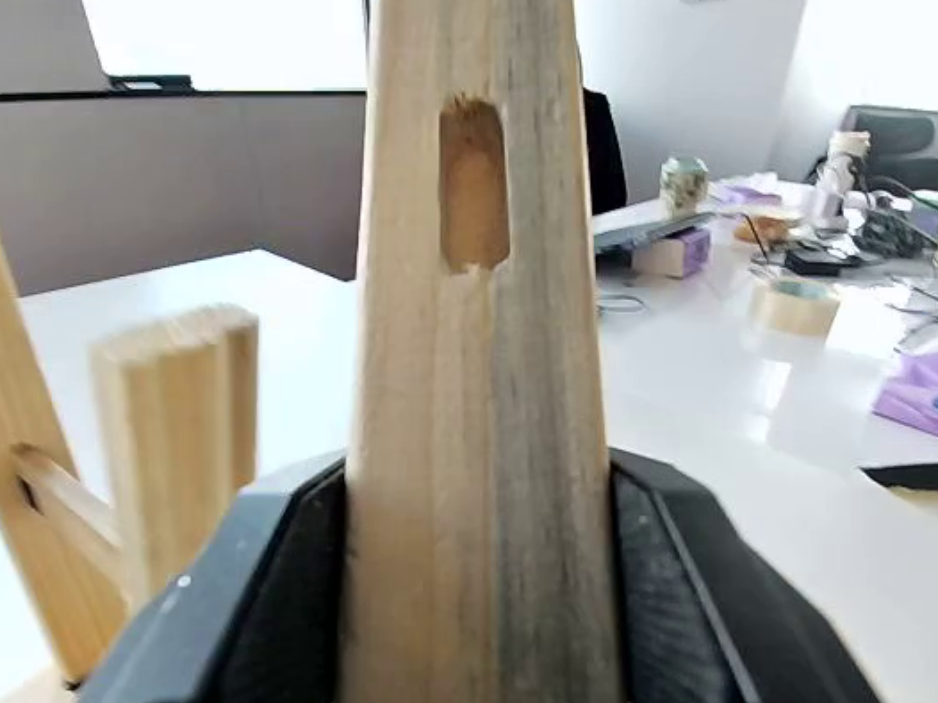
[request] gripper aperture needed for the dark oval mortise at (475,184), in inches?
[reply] 0.4in
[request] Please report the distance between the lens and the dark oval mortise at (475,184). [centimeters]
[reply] 9.3cm
